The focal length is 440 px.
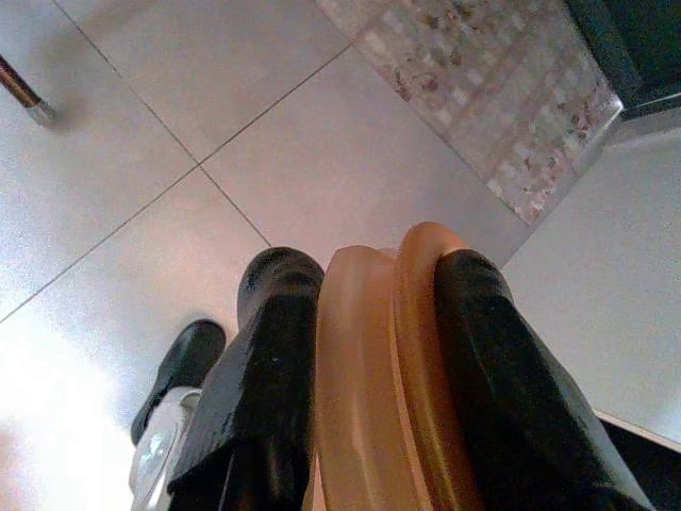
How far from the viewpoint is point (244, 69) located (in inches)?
25.38

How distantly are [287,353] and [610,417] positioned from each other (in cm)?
53.4

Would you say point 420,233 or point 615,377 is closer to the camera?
point 420,233

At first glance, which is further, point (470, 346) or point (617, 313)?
point (617, 313)

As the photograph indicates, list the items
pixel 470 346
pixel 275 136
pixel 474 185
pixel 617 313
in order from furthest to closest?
1. pixel 474 185
2. pixel 275 136
3. pixel 617 313
4. pixel 470 346

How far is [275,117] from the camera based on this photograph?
2.173 ft

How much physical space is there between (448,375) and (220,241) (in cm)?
60.1

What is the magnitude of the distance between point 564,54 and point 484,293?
0.971m

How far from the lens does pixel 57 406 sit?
56.6 centimetres

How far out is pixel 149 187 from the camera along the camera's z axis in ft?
1.975

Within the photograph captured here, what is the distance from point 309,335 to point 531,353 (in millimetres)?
35

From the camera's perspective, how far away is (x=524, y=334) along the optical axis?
0.218 ft

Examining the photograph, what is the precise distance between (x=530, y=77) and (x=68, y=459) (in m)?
0.986

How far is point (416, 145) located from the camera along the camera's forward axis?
0.751 m

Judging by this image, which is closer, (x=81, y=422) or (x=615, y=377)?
(x=615, y=377)

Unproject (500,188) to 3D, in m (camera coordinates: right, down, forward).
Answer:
(0.294, -0.128, 0.817)

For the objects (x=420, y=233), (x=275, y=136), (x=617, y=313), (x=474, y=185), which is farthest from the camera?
(x=474, y=185)

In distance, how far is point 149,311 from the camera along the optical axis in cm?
60.2

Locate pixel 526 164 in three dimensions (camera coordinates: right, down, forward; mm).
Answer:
(350, -178, 835)

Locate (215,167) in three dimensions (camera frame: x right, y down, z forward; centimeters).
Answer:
(-19.1, -13.0, 63.3)

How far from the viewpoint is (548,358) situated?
64 millimetres

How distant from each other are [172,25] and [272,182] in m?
0.260

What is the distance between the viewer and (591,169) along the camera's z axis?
2.857ft
